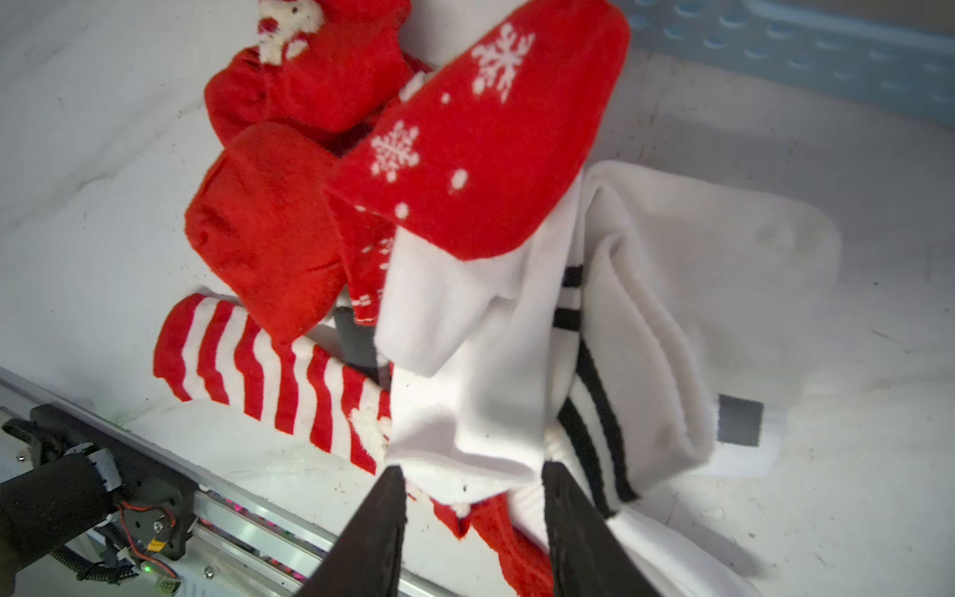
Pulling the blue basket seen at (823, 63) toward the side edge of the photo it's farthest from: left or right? left
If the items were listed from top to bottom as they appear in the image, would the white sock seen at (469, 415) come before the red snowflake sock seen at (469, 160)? no
